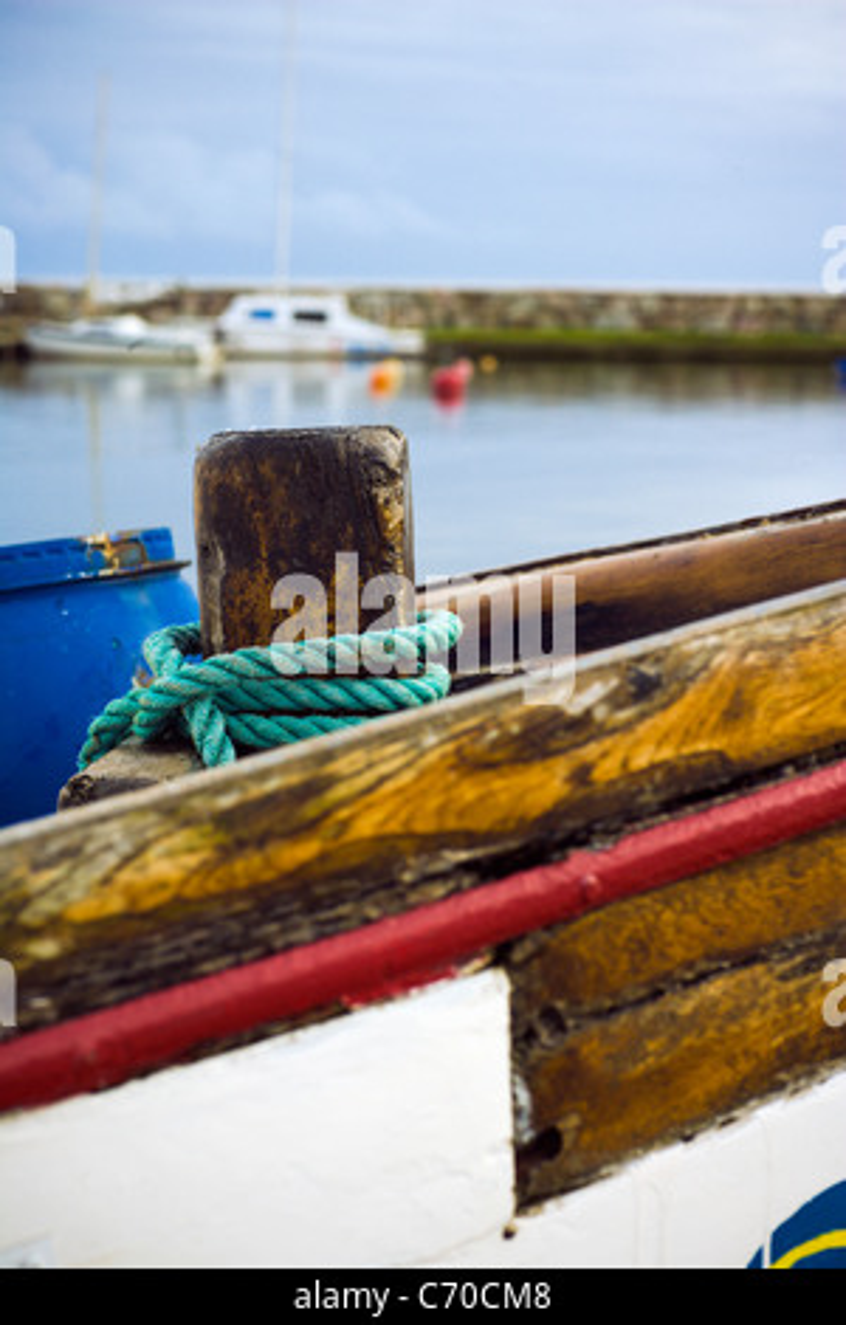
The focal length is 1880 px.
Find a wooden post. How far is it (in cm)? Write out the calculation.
Pixel: (286, 559)
Edges: (71, 807), (387, 429)
Size in pixels = √((387 - 71)² + (807 - 429)²) = 493 px
Real size ≈ 33.5 cm
Distance from the camera = focal length × real size / size in pixels = 1880 × 33.5 / 493 = 127.7 cm
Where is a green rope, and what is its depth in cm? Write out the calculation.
Pixel: (277, 689)
Edges: (91, 725), (455, 644)
Size in pixels = √((455 - 91)² + (725 - 644)²) = 373 px
Real size ≈ 24.6 cm
Distance from the camera = focal length × real size / size in pixels = 1880 × 24.6 / 373 = 124.0 cm
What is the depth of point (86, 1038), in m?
1.014
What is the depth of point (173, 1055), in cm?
103.1
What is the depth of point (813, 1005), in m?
1.218
